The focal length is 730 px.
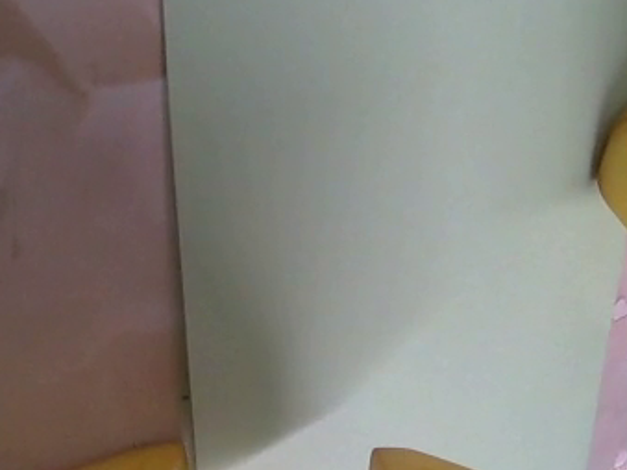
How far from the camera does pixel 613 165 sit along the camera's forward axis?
0.416 feet

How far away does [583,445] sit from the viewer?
175 millimetres

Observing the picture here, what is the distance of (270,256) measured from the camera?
91 millimetres

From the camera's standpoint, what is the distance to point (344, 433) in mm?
114

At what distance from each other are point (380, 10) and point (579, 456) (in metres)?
0.130

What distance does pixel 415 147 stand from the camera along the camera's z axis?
0.100 meters

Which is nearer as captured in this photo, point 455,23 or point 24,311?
point 24,311

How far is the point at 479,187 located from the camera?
11.3cm

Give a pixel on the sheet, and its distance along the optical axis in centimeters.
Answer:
[433,45], 9.5 centimeters

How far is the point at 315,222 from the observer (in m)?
0.093

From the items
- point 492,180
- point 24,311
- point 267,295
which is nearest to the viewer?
point 24,311

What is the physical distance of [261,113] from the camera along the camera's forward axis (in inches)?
3.22

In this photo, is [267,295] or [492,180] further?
[492,180]

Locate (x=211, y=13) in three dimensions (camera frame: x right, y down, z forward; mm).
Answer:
(-10, -23, 73)

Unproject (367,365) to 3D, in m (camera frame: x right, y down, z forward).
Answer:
(0.008, 0.020, 0.111)

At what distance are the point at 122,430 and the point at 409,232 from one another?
4.8cm

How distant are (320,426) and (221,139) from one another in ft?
0.165

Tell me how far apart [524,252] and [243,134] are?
0.214 ft
